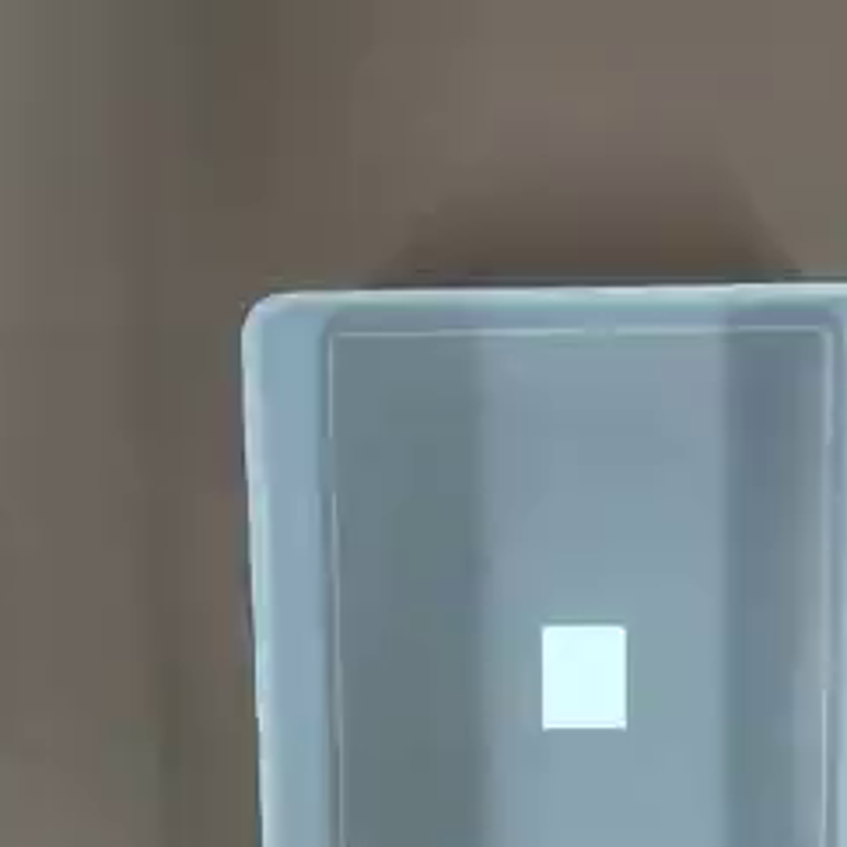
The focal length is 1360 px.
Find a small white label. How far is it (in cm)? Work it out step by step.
Location: (582, 656)
Edges: (584, 624), (584, 729)
Size in pixels = 729 - 624 = 105 px
True size ~ 4.6 cm
Depth = focal length * true size / size in pixels = 1360 * 4.6 / 105 = 59.6 cm
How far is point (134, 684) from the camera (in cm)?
59.0
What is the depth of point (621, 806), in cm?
58.3
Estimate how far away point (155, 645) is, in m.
0.59
